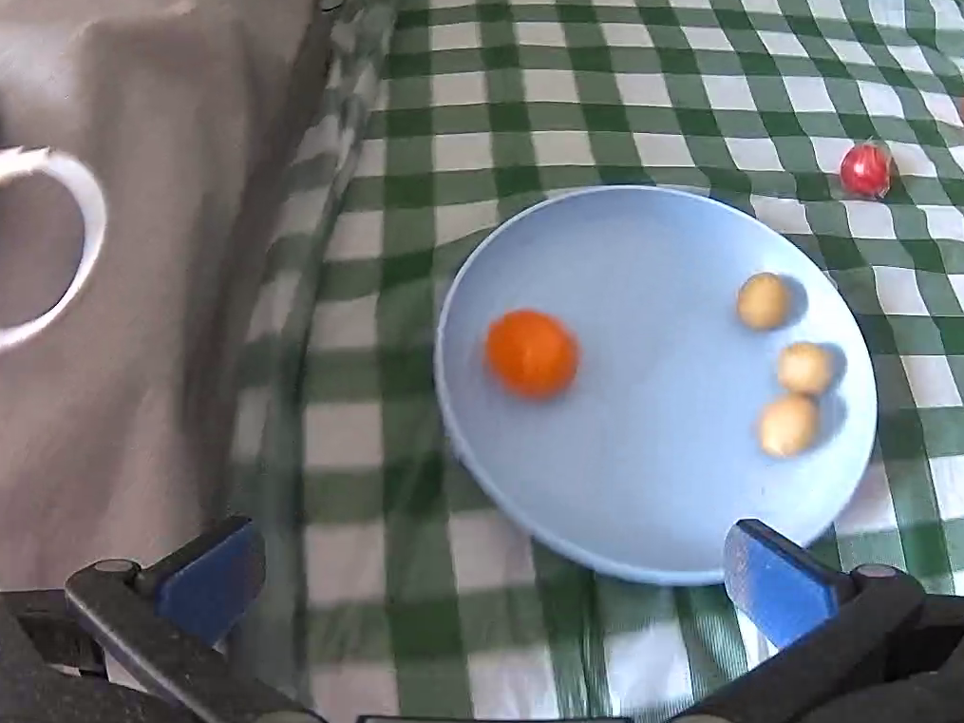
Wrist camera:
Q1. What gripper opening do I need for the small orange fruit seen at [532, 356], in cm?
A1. 4.0 centimetres, roughly.

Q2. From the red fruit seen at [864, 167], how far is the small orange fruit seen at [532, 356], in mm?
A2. Approximately 252 millimetres.

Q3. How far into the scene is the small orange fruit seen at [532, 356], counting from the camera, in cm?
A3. Around 28.6 centimetres.

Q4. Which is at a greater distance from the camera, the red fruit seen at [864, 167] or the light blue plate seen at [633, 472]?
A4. I'd go with the red fruit.

